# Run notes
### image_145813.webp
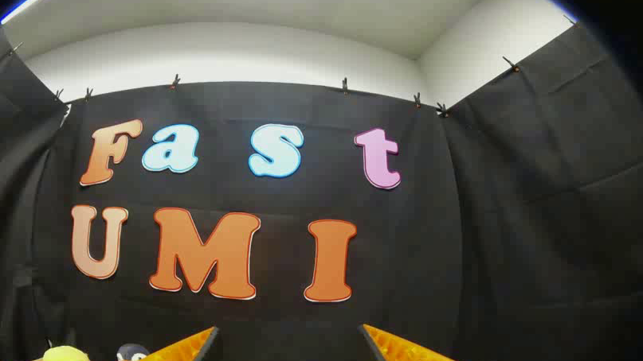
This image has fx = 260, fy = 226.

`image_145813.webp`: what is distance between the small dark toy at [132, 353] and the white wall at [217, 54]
Around 71.1 inches.
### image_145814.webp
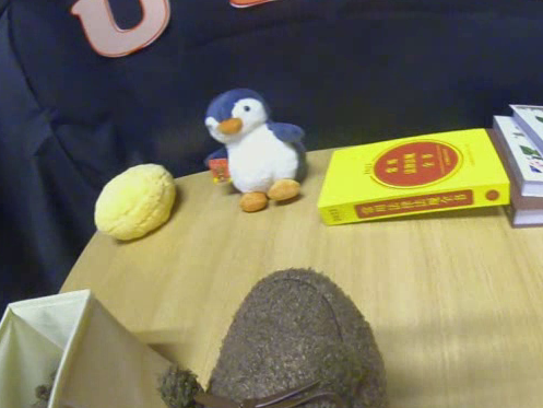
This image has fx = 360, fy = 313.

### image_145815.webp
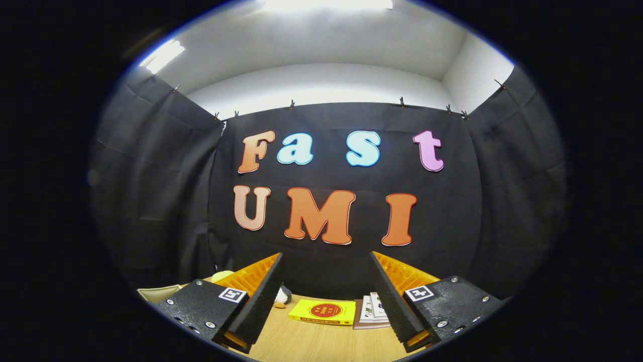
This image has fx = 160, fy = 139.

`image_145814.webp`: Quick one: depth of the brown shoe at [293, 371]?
I'd say 4.9 inches.
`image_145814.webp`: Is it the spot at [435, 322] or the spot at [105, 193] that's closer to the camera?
Going with the spot at [435, 322].
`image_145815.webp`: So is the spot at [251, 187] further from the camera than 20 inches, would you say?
Yes
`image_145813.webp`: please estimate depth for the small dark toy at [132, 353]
I'd say 15.2 inches.
